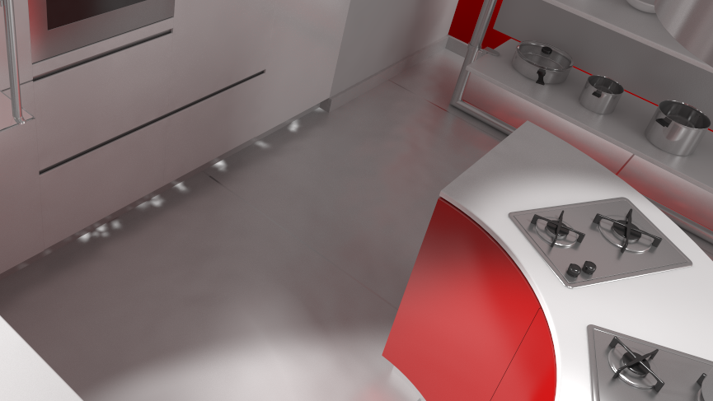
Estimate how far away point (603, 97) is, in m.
3.640
